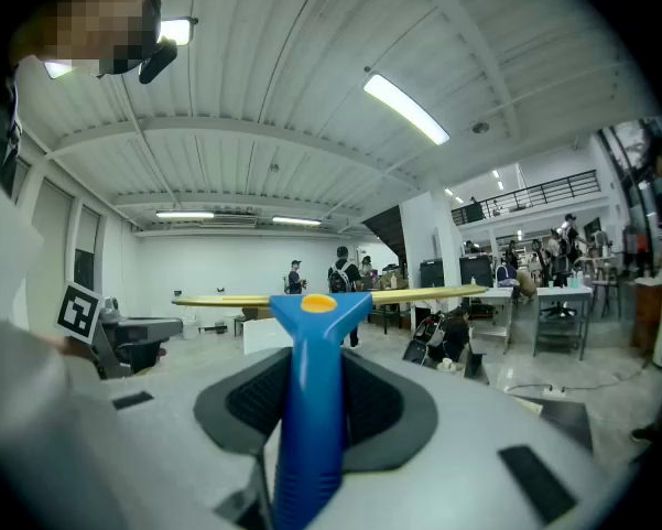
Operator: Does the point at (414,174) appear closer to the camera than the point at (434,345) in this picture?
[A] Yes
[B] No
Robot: [B] No
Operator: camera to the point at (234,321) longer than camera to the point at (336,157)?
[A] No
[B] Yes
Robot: [B] Yes
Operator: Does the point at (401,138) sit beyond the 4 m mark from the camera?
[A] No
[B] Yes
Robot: [A] No
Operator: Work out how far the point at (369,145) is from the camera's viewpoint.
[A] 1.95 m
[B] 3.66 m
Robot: [A] 1.95 m
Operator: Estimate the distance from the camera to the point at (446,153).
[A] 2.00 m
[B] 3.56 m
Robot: [A] 2.00 m
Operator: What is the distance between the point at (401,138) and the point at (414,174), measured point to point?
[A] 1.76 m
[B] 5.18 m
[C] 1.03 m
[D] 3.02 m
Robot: [C] 1.03 m
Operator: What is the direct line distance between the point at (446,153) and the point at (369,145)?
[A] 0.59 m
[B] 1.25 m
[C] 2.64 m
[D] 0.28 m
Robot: [B] 1.25 m
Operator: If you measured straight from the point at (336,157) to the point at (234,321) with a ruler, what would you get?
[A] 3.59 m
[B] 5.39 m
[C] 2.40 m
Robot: [A] 3.59 m
